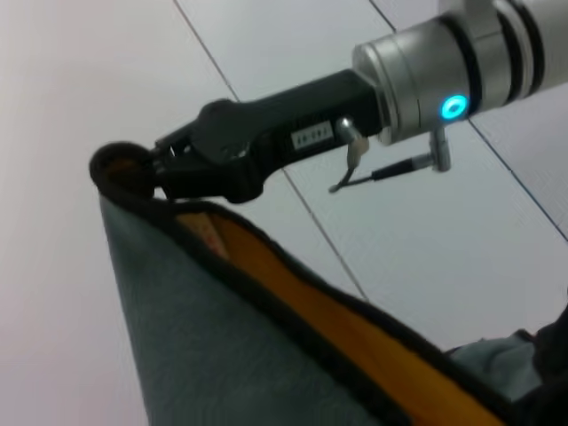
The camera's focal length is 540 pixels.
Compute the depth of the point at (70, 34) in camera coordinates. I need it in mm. 636 millimetres
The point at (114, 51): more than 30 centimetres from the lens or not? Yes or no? yes
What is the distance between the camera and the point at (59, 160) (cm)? 54.1 centimetres
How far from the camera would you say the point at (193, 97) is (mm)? 644 millimetres
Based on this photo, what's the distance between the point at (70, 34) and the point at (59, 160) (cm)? 18.5 centimetres
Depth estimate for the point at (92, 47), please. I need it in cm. 63.5 centimetres
